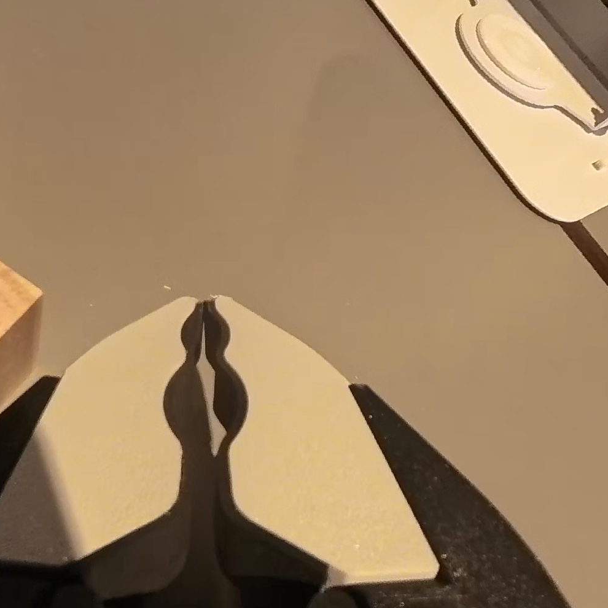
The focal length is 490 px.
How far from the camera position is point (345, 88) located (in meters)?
0.279

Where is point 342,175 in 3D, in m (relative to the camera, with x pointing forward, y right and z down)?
(0.247, 0.014, -0.060)

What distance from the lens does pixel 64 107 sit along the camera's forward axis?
0.610 ft

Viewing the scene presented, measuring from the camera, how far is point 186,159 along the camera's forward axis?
0.205 m

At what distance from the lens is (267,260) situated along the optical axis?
0.664 ft

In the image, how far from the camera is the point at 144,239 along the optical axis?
0.178 metres

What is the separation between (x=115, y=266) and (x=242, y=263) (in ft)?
0.166

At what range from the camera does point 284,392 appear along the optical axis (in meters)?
0.090

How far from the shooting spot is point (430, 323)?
231mm

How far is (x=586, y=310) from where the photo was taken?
28.9cm

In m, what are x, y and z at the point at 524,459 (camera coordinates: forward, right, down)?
(0.221, 0.086, 0.064)

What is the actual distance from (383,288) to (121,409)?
16.2 centimetres

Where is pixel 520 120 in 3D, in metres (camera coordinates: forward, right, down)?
(0.342, 0.124, -0.110)

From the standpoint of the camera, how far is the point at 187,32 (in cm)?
24.0
